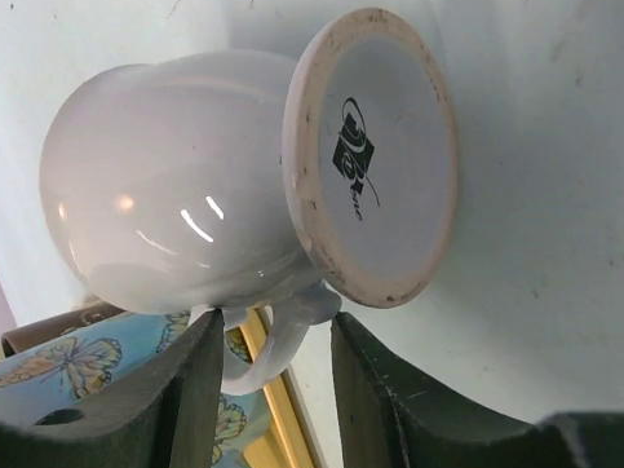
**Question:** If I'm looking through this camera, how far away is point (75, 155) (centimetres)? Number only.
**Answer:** 13.8

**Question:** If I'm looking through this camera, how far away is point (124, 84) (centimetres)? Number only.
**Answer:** 14.0

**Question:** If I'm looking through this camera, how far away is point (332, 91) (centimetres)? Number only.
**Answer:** 11.1

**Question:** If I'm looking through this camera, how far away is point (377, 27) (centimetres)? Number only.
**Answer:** 11.8

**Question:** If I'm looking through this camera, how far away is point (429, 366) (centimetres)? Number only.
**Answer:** 16.8

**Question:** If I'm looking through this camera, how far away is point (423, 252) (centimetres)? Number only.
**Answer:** 12.6

